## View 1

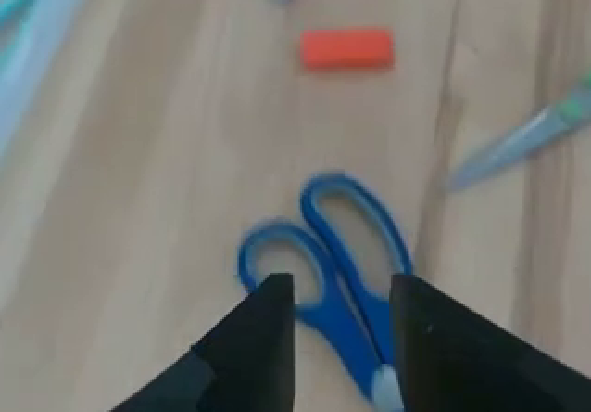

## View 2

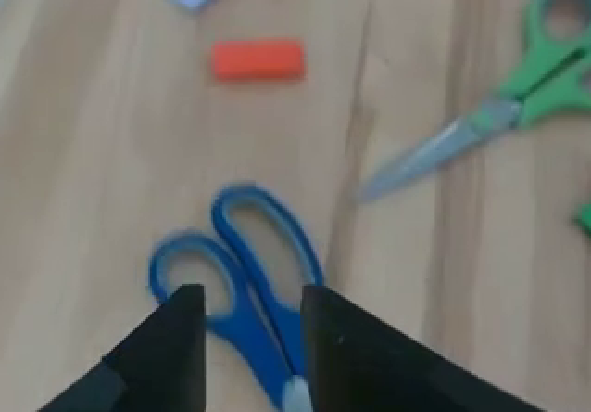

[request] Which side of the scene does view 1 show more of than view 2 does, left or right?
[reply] left
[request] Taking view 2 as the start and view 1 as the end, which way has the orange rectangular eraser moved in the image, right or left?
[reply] right
